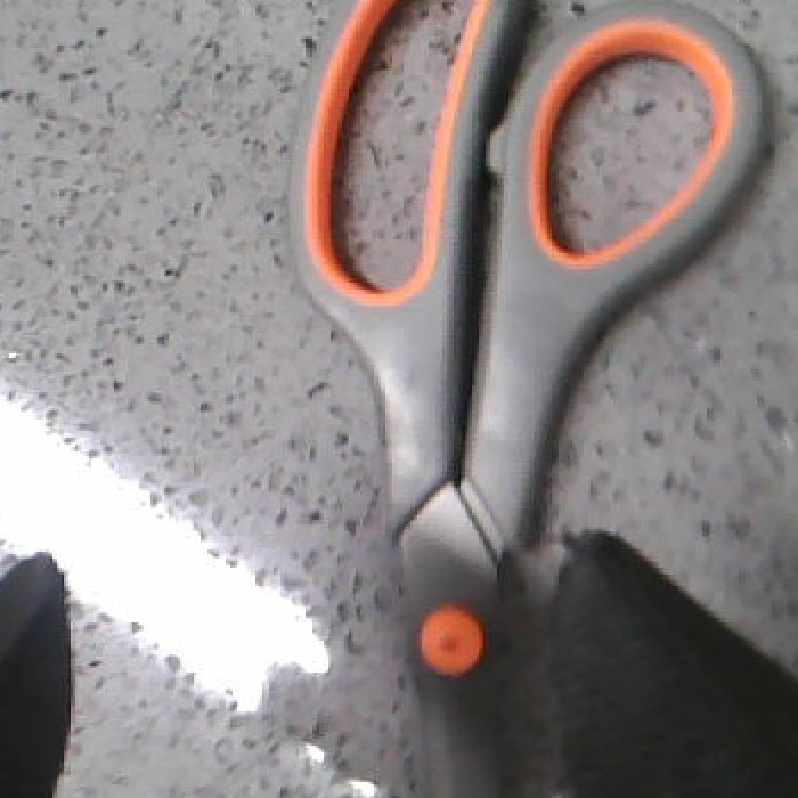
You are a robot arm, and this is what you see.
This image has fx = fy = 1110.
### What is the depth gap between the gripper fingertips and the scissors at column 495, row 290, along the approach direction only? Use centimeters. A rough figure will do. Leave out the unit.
8

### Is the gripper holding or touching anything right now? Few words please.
Nothing clearly held; fingers look open

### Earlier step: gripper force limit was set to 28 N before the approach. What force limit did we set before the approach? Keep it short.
28 N

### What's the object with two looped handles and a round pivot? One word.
Scissors

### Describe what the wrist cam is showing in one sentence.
A pair of grey and orange scissors lies on a speckled grey surface with a bright glare patch, and dark gripper fingers show at the lower edges.

